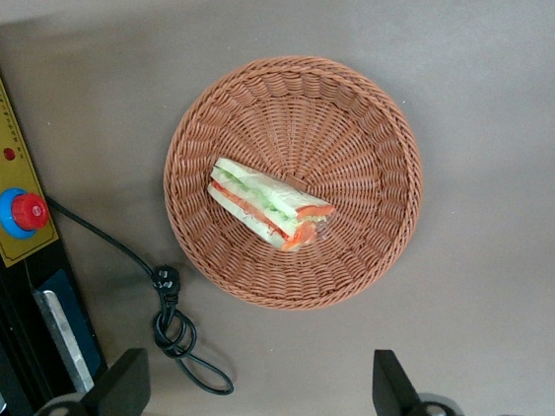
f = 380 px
Operator: Considering only the vertical axis of the image, is the basket at (369, 129) down or up from the sandwich?
Robot: up
Operator: From the camera's perspective, does the hand sit right or left of the basket at (369, 129)?
Robot: left
Operator: The basket at (369, 129) is fixed in place; which horizontal direction should the sandwich be shifted to reach it?
Robot: right
